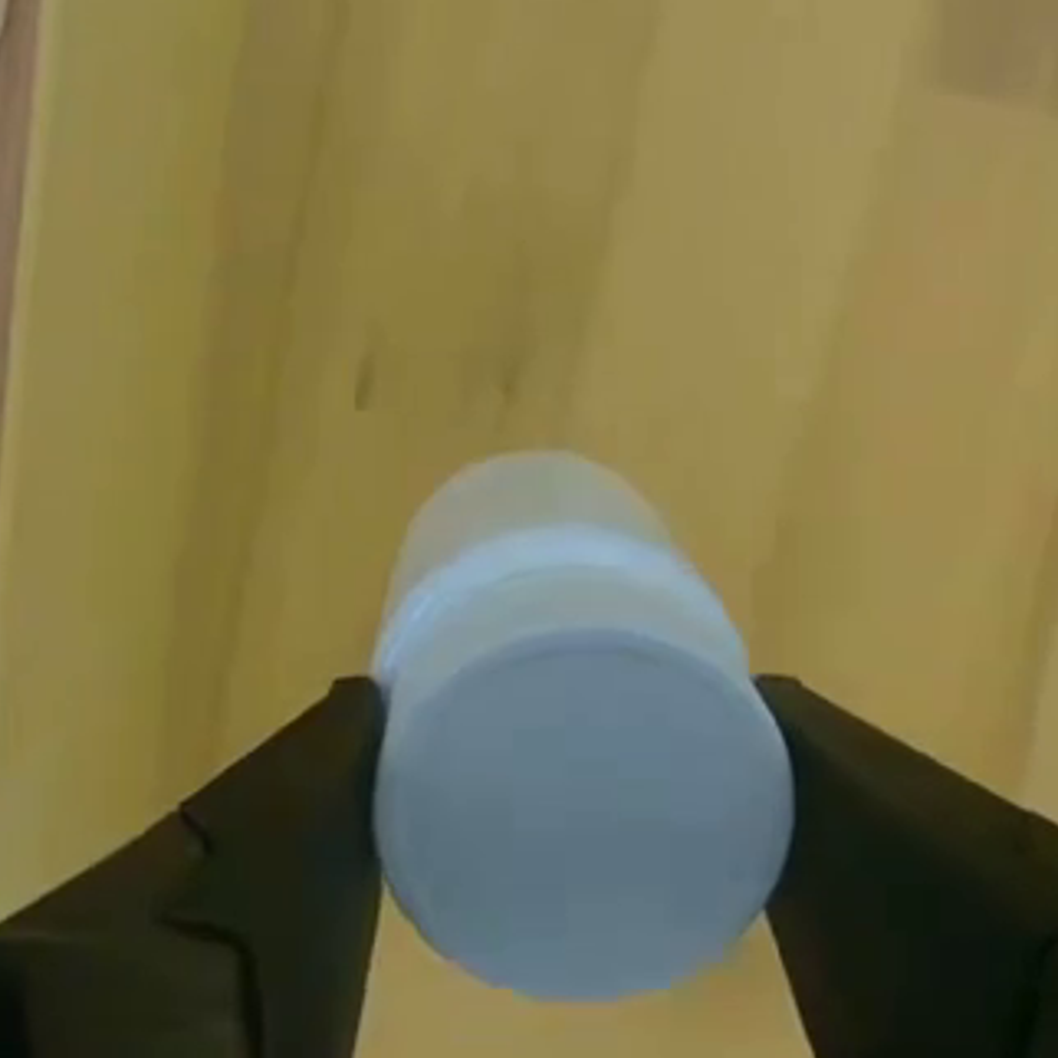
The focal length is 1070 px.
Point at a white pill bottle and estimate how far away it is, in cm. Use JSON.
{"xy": [566, 773], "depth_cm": 8.8}
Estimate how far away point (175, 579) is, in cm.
20.4
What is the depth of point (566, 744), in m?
0.088
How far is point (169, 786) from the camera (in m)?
0.213
